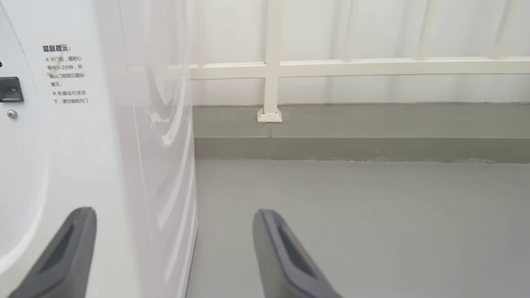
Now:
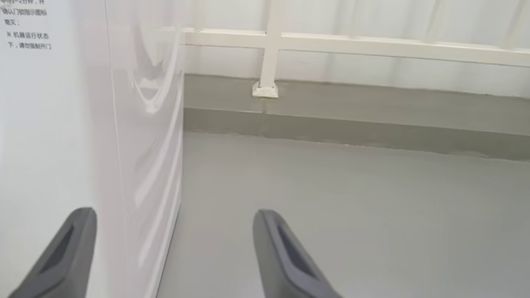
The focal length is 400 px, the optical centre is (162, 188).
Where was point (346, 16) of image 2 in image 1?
[340, 41]
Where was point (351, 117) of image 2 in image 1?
[354, 134]
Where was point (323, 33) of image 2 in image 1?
[319, 59]
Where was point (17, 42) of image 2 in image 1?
[61, 99]
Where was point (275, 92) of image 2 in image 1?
[279, 117]
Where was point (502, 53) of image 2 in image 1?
[493, 63]
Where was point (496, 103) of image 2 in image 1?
[494, 110]
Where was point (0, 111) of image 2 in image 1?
[46, 154]
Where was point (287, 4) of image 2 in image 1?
[283, 35]
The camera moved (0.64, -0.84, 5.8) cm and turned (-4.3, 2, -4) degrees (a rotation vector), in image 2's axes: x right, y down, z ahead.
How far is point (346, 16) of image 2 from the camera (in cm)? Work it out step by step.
Match in image 1: (340, 41)
Lens distortion: small
Corrected for the turn = (340, 41) rotated by (4.3, -2, 4) degrees = (339, 21)
Shift in x = 339 - 346 = -7 px, too small to triangulate
Estimated depth ~ 109.8 cm
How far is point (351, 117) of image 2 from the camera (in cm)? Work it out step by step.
Match in image 1: (354, 134)
Lens distortion: small
Corrected for the turn = (354, 134) rotated by (4.3, -2, 4) degrees = (344, 117)
Shift in x = 344 - 351 = -7 px, too small to triangulate
Estimated depth ~ 109.4 cm
